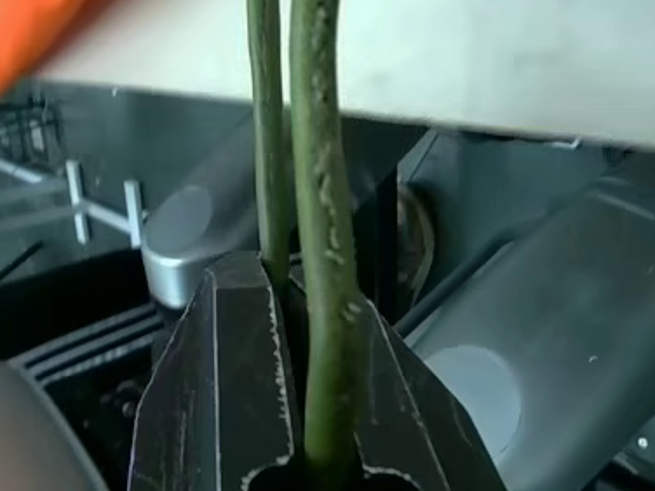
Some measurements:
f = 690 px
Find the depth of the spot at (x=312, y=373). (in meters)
It's about 0.063 m away.
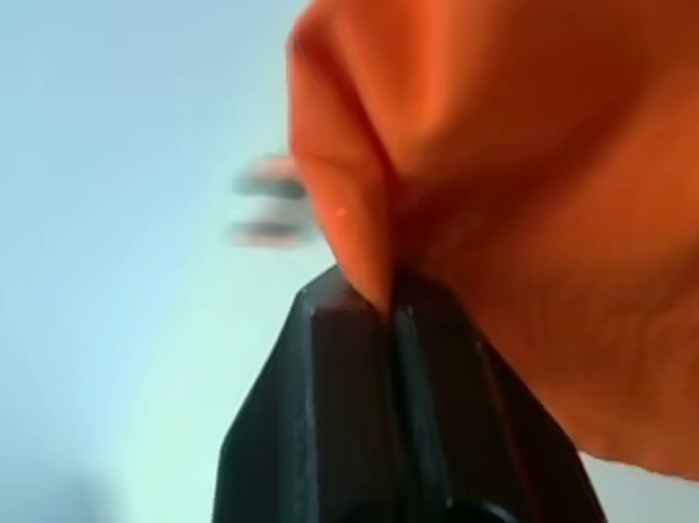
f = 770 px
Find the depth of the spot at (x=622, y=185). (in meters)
It's about 0.093 m away.
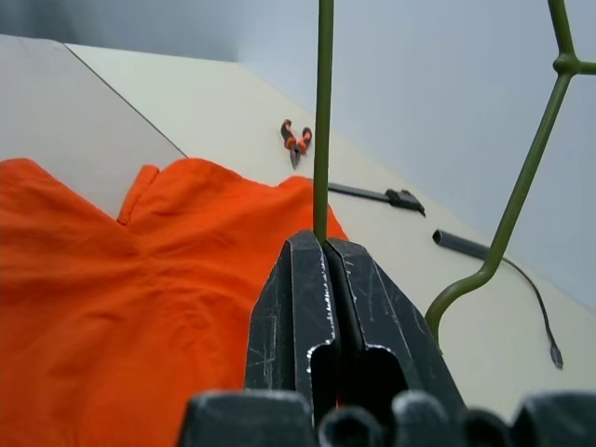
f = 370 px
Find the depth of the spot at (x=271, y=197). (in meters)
It's about 0.394 m away.
